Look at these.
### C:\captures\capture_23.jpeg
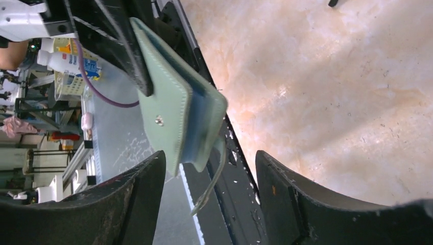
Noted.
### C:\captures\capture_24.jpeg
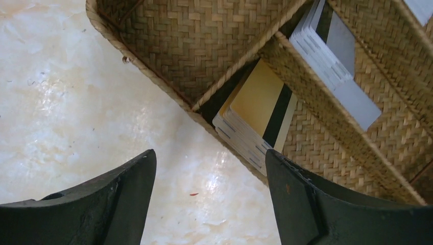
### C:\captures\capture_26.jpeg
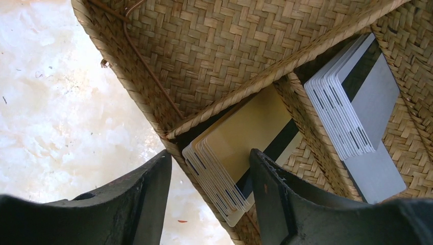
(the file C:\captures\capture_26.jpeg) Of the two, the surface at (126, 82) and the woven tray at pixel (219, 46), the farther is the woven tray at pixel (219, 46).
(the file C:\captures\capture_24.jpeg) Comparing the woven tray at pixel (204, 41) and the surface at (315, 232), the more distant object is the woven tray at pixel (204, 41).
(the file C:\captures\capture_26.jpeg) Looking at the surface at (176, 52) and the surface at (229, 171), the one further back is the surface at (176, 52).
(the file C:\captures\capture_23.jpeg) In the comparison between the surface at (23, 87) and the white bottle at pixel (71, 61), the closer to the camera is the white bottle at pixel (71, 61).
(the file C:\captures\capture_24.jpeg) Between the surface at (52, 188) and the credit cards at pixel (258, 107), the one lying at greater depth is the surface at (52, 188).
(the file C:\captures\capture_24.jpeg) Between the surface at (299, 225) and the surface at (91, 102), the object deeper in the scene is the surface at (91, 102).
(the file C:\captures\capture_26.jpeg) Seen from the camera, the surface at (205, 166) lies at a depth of 0.136 m.
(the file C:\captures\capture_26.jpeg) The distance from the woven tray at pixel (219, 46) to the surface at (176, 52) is 0.036 m.
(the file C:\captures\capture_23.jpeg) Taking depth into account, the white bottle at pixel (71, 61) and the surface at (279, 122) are 0.651 m apart.
